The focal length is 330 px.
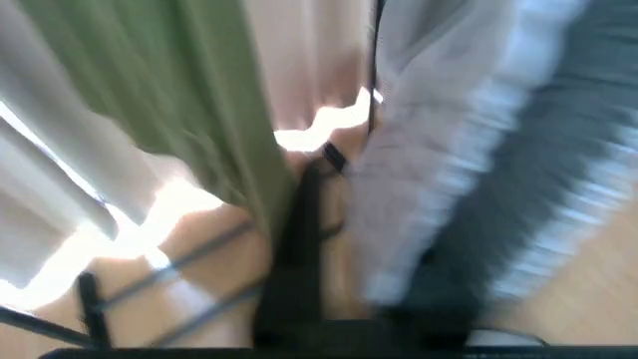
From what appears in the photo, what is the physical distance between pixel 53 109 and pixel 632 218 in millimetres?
1337

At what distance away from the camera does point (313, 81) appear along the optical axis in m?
0.893

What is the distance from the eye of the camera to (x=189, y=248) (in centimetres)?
85.5

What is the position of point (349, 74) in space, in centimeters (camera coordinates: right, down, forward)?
(10.3, -30.0, 94.3)

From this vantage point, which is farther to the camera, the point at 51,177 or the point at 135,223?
the point at 135,223

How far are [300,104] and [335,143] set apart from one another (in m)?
0.183

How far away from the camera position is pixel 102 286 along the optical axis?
81.1cm

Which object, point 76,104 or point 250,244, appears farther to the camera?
point 250,244

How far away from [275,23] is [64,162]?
52.4 centimetres

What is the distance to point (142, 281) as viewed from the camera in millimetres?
810

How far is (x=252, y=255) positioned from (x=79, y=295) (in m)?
0.426

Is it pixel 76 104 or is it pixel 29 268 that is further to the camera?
pixel 29 268

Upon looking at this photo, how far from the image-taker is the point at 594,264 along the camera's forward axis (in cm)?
77.6

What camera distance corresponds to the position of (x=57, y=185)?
67.3 cm

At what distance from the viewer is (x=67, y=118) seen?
60.8cm

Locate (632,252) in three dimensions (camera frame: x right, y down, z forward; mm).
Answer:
(776, 182, 783)

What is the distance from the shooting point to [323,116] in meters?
1.010

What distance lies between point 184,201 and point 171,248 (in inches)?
5.40

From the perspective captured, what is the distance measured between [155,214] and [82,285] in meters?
0.235

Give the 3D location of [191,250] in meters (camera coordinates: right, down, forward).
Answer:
(-0.317, 0.189, 0.850)

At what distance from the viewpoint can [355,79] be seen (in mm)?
966
